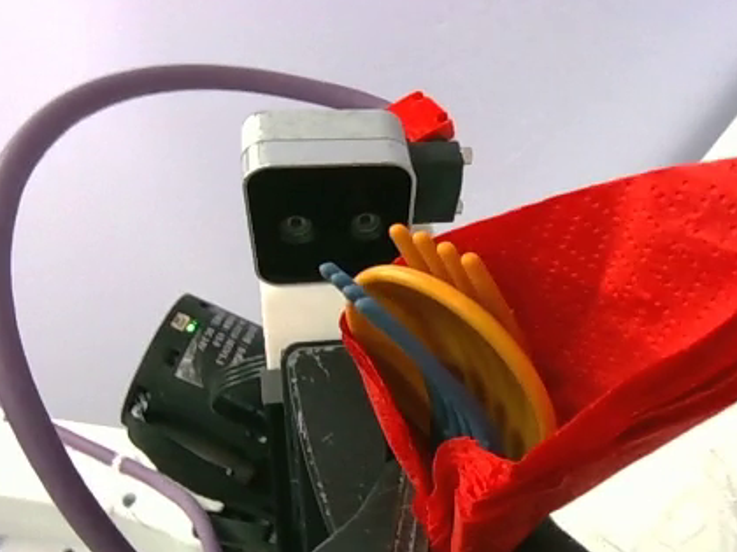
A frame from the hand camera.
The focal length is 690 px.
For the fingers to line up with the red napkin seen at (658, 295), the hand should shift 0.029 m right.
